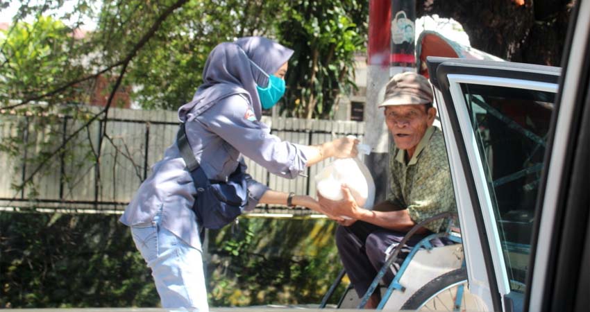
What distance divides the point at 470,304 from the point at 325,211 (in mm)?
928

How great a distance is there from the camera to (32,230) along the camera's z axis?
8.31 meters

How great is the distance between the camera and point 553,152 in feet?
5.57

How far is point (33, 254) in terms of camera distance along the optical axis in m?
8.23

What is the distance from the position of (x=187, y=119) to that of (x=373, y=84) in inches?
69.7

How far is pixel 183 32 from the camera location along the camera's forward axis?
9047 millimetres

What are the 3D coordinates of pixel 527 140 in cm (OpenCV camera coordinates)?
(77, -5, 244)

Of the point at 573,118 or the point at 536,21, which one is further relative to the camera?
the point at 536,21

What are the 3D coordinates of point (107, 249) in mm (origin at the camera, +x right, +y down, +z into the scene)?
(-2116, 1060, 8328)

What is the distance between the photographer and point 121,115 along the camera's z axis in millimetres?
9602

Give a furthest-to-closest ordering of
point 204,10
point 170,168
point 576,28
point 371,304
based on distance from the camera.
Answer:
point 204,10
point 371,304
point 170,168
point 576,28

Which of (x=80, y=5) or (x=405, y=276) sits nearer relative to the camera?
(x=405, y=276)

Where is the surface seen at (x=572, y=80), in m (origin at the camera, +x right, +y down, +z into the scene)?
(0.62, -0.17, 1.64)

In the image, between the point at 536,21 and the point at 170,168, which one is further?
the point at 536,21

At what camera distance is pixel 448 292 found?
3.58 meters

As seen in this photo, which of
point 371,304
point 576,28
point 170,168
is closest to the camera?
point 576,28

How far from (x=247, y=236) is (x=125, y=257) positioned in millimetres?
1425

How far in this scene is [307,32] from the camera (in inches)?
409

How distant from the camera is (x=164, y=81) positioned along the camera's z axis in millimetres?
9500

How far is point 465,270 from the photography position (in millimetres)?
3604

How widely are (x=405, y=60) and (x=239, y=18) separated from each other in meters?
4.39

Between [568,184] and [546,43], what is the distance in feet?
16.6

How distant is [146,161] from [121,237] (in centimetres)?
149
